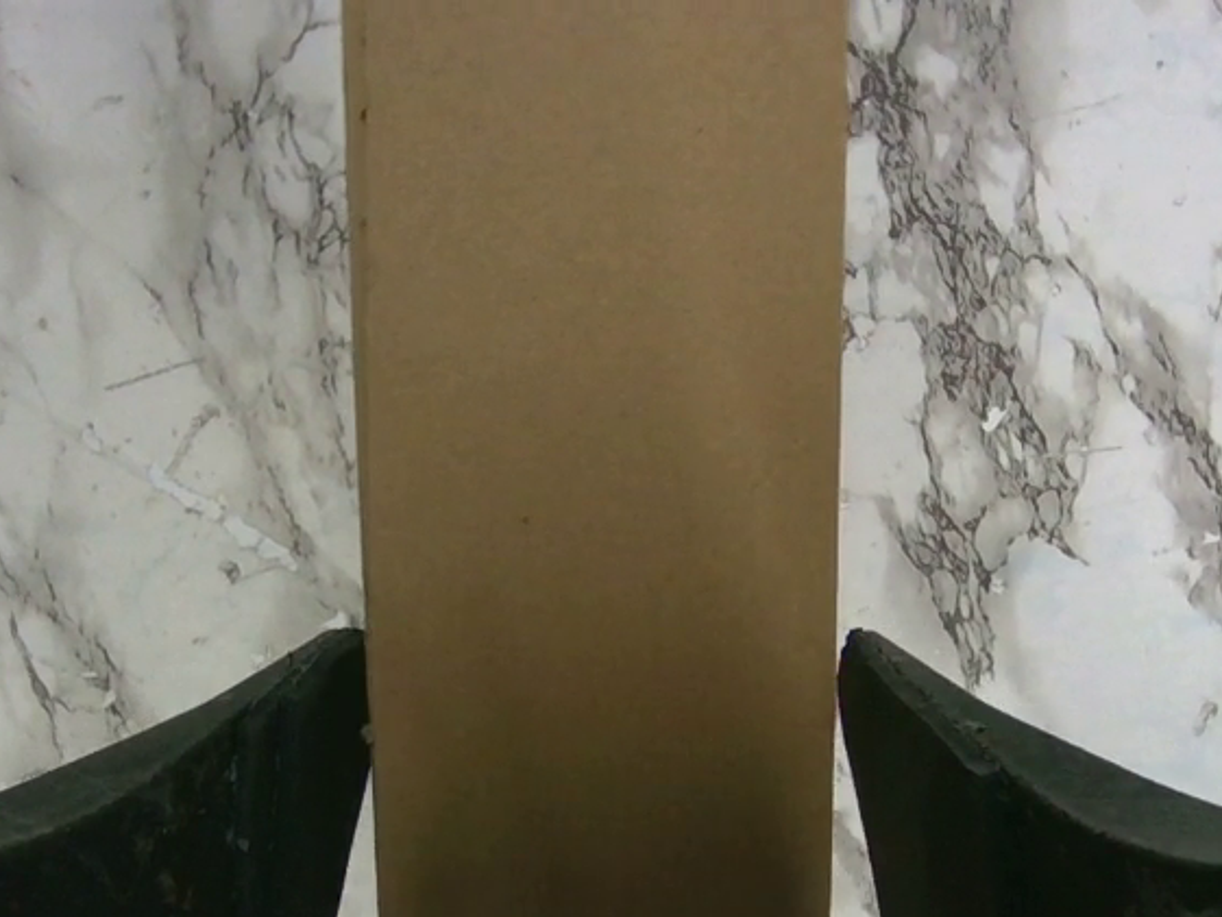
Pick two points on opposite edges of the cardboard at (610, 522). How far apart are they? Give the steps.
Real size ≈ 6.2 cm
Edge pixels: (364, 522), (835, 522)
Size in the image = 835 - 364 = 471 px
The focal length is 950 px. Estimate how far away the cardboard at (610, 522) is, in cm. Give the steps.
Distance from the camera = focal length · real size / size in the image = 950 · 6.2 / 471 = 12.5 cm
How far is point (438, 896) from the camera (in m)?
0.128
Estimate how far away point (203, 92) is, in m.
0.288
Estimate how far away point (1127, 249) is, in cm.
30.7
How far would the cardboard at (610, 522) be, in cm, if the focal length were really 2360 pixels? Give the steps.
Distance from the camera = focal length · real size / size in the image = 2360 · 6.2 / 471 = 31.1 cm
